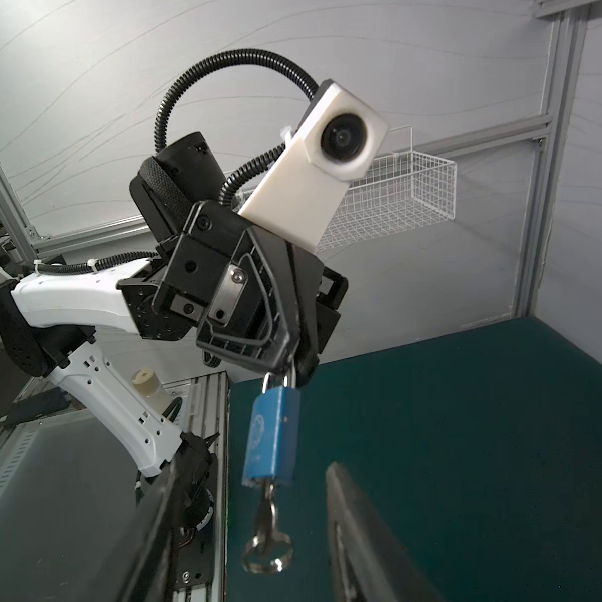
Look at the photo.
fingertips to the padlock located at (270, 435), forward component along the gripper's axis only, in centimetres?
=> 1.0 centimetres
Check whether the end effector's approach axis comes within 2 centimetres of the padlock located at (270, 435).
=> yes
